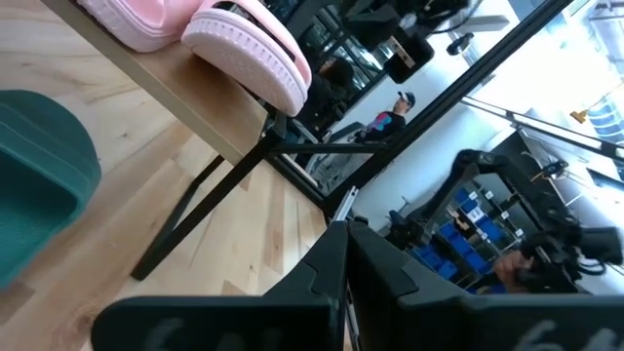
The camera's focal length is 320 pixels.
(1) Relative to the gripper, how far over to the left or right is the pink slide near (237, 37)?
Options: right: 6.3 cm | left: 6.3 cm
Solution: left: 6.3 cm
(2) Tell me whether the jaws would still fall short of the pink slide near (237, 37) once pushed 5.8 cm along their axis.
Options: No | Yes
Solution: Yes
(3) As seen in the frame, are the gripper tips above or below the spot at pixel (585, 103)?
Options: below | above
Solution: below
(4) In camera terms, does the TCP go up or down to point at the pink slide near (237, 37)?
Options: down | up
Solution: up
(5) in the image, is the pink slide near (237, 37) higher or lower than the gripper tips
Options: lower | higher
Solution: higher
